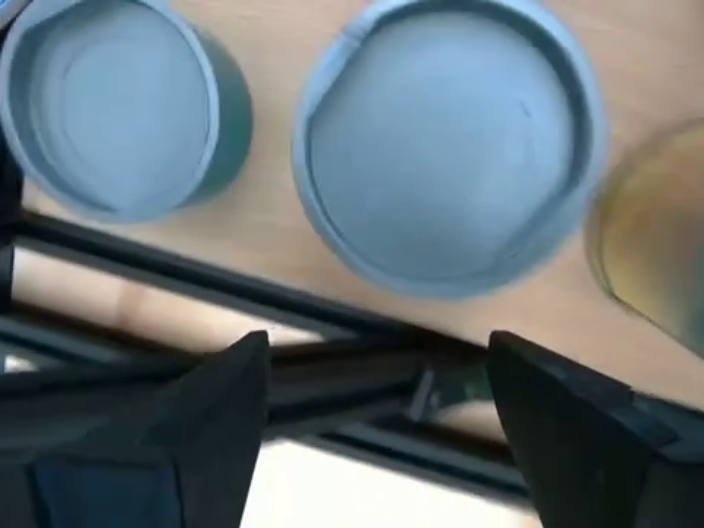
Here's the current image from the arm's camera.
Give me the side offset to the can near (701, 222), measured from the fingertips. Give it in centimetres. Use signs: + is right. +6.7
